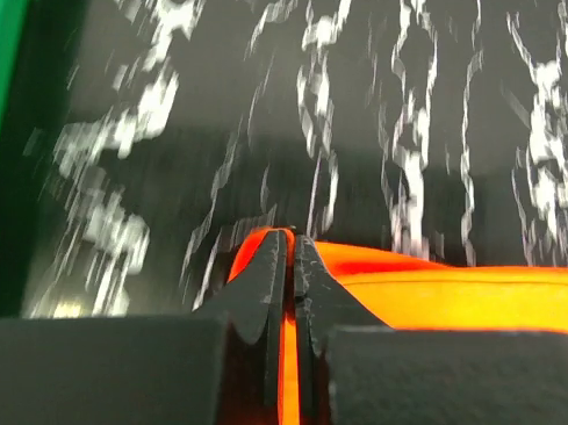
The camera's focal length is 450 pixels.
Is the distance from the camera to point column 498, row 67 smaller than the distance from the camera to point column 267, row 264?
No.
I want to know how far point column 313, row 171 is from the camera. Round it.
0.25 metres.
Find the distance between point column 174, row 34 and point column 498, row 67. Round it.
0.21 metres.
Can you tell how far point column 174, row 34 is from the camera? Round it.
0.24 metres.
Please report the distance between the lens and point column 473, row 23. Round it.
0.29 metres.
